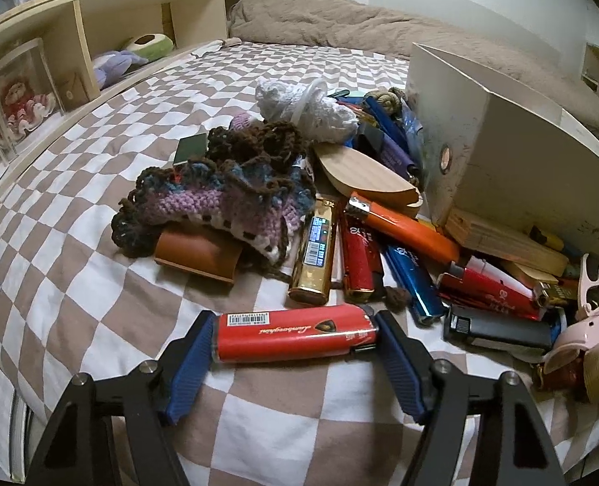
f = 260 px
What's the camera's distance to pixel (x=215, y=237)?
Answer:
I'd estimate 12.8cm.
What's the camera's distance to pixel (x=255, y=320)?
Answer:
I'd estimate 10.6cm.
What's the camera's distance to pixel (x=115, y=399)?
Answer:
I'd estimate 5.6cm.
